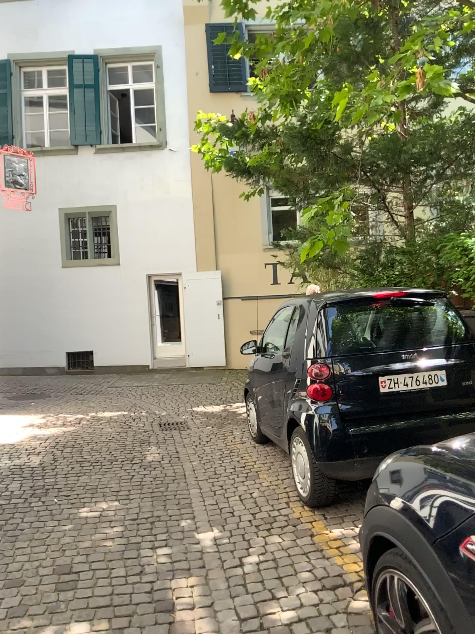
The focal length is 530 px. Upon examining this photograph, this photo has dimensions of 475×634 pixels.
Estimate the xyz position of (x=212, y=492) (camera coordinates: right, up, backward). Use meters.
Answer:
(-0.20, -1.41, -4.20)

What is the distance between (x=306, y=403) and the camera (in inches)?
148

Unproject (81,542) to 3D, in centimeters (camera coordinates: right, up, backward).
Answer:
(-99, -144, -334)

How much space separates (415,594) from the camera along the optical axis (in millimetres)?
1672

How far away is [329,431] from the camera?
350 centimetres

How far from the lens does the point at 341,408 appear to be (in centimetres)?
355

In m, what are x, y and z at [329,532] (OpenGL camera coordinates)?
(0.57, -1.36, -3.31)

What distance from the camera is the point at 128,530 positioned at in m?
3.53

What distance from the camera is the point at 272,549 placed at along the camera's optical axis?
3133 millimetres

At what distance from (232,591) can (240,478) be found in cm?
180

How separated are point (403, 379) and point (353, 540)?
1130 millimetres

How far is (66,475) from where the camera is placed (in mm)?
4672

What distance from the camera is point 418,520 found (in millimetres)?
1686

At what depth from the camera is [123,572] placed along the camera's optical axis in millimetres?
2951
